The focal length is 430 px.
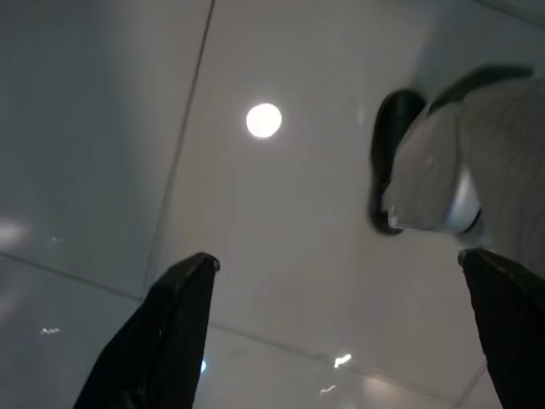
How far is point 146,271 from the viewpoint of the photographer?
696 millimetres

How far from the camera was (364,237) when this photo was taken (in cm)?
63.1

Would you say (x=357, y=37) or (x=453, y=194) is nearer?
(x=453, y=194)

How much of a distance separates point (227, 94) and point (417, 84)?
0.26m

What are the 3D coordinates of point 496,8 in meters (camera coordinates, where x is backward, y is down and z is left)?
(-0.509, -0.241, -0.275)

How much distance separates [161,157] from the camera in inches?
24.87

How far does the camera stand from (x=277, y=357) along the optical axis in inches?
27.77

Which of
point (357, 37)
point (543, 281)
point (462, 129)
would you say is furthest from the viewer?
point (357, 37)

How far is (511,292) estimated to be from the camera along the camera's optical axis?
0.08m

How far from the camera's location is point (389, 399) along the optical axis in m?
0.71

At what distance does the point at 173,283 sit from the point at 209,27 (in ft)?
1.77

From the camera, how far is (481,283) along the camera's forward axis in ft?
0.32

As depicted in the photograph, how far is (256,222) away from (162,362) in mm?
576

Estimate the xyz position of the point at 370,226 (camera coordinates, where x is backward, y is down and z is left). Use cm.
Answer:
(-62.3, 3.3, -14.6)

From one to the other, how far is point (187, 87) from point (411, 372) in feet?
1.86

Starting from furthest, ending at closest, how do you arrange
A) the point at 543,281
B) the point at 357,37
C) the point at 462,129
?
the point at 357,37, the point at 462,129, the point at 543,281

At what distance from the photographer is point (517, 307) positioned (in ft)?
0.27

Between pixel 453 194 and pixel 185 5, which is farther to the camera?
pixel 185 5

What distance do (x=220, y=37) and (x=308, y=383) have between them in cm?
56.8

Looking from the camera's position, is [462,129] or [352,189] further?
[352,189]

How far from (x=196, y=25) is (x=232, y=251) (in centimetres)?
32.8

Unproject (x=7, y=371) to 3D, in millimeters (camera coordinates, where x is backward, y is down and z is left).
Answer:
(-868, 332, 524)

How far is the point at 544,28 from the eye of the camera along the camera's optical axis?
507 mm
